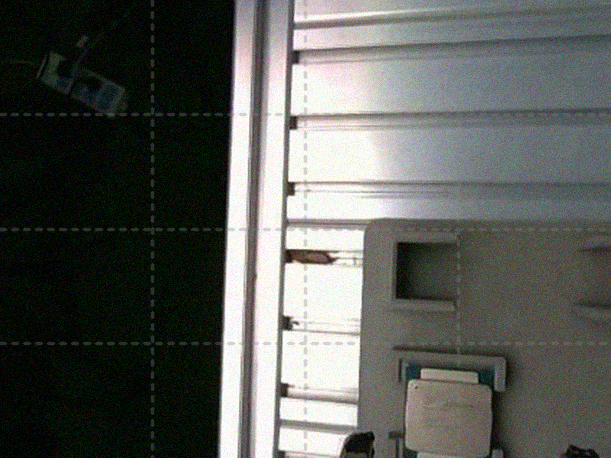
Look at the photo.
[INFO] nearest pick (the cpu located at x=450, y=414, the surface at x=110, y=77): cpu located at x=450, y=414
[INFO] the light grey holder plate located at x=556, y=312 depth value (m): 0.30
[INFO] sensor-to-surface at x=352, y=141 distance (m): 0.34
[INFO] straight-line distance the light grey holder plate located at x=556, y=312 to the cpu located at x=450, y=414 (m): 0.08
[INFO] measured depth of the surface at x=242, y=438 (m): 0.34
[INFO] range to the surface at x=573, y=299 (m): 0.30
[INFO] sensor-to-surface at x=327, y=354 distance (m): 0.33
